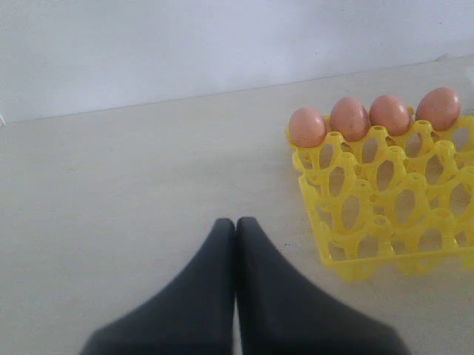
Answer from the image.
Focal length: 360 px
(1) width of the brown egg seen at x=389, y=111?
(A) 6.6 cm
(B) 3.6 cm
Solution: B
